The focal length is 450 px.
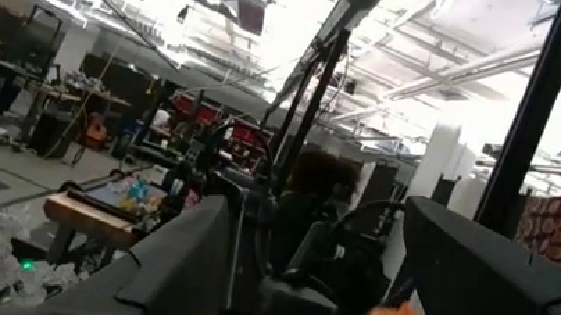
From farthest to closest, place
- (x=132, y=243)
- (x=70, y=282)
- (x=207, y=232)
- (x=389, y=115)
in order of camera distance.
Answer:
1. (x=389, y=115)
2. (x=132, y=243)
3. (x=70, y=282)
4. (x=207, y=232)

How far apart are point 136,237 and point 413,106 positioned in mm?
4466

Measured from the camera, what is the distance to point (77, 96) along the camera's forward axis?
5.702 m

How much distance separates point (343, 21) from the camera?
9.265 ft

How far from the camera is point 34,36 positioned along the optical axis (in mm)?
5395

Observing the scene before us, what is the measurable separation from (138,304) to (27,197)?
4.725 metres

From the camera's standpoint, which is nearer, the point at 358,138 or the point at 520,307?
the point at 520,307

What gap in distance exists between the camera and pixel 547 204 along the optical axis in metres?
2.910

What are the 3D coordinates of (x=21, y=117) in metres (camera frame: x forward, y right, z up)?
(5.592, -3.250, 0.506)

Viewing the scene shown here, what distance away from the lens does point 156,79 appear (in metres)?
5.777

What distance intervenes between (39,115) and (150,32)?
68.47 inches

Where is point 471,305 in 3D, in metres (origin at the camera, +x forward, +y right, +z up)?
(0.075, 0.032, -0.025)

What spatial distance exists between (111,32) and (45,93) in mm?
1127

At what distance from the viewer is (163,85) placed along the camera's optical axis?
5.768 meters

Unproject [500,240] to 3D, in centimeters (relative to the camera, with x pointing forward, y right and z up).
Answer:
(7.8, 3.8, -1.4)

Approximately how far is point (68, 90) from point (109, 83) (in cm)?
49.2

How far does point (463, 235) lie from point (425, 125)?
561.0 centimetres

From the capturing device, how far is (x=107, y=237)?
1632 millimetres

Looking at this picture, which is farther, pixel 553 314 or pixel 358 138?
pixel 358 138

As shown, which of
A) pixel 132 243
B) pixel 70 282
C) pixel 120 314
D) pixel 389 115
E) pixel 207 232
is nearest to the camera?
pixel 120 314

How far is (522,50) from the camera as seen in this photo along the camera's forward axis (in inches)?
145.91

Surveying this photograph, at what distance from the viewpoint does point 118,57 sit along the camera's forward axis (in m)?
5.763

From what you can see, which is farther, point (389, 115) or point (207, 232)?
point (389, 115)
